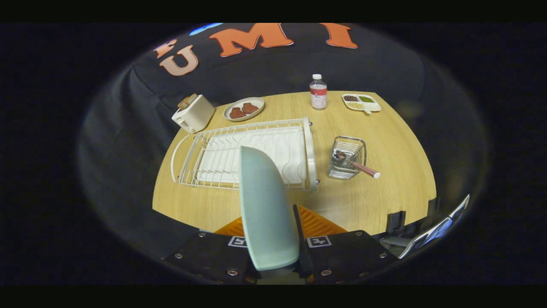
Let me know the depth of point x=384, y=184. Use a full sentence.
=> From the lens, point x=384, y=184 is about 31.2 cm away.
How far into the scene is point x=383, y=171, counting from the camera? Use a full sentence.
=> The depth at point x=383, y=171 is 33.2 cm.
Quick one: depth of point x=290, y=63? Use a full sentence.
=> The distance from the camera to point x=290, y=63 comes out to 49.8 cm.
Which has the larger distance to the camera, point x=160, y=136 or point x=362, y=175? Use a full sentence.
=> Given point x=160, y=136 and point x=362, y=175, the farther one from the lens is point x=160, y=136.
